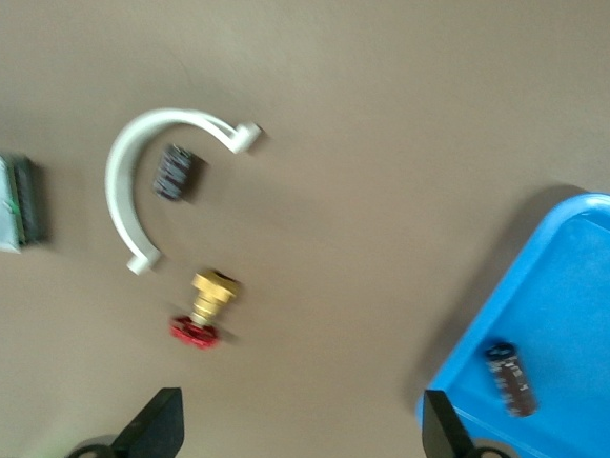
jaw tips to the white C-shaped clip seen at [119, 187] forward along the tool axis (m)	0.252
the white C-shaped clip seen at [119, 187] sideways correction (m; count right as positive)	-0.200
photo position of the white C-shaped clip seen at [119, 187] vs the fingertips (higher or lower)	higher
